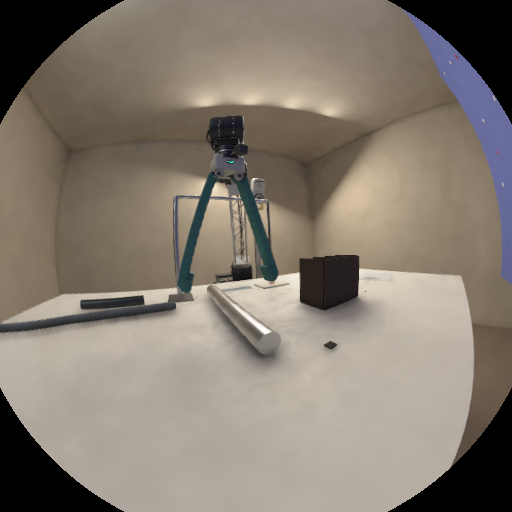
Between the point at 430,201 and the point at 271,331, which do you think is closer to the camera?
the point at 271,331

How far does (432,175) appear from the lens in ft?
3.66

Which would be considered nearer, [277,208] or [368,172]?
[368,172]

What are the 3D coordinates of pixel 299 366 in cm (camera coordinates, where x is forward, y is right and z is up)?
(21.7, 6.5, -16.5)

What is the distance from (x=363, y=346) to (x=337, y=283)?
237 millimetres

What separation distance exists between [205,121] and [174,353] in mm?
2465

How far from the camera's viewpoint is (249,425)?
0.12 meters

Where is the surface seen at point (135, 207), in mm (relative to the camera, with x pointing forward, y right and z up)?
(1838, -1585, 638)

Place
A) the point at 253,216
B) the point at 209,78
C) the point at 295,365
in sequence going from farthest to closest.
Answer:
the point at 209,78, the point at 253,216, the point at 295,365

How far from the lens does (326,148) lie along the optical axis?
96.06 inches

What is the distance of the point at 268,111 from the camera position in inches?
63.58

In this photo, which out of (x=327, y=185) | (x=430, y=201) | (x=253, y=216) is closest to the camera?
(x=253, y=216)

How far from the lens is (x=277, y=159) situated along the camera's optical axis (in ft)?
9.17

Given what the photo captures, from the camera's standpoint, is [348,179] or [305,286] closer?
[305,286]

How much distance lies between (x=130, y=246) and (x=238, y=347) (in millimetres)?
2233

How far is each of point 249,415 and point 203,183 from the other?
8.342 ft

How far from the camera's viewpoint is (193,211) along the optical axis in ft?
7.22

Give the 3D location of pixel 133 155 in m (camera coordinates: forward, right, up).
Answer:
(1.744, -1.747, 1.433)

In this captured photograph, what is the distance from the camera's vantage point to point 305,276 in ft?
1.64

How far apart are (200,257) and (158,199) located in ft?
3.25

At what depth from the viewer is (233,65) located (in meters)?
0.88

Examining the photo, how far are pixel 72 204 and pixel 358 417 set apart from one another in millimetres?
3074

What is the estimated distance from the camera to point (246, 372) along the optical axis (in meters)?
0.21
